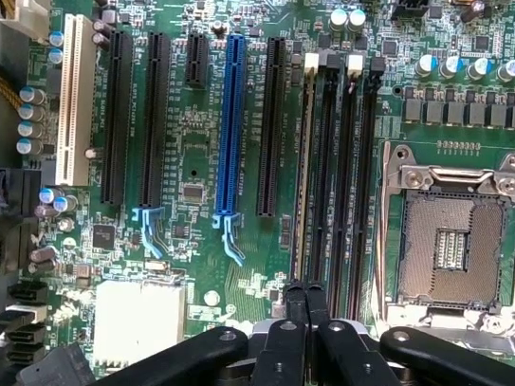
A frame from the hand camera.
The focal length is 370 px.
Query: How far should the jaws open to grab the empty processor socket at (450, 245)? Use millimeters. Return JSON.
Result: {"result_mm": 48}
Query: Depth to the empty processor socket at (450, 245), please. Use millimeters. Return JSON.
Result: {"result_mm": 189}
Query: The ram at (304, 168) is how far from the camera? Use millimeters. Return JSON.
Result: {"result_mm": 192}
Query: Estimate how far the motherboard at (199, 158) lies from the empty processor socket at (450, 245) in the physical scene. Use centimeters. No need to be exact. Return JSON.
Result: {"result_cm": 14}
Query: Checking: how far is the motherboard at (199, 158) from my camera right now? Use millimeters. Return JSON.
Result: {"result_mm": 198}
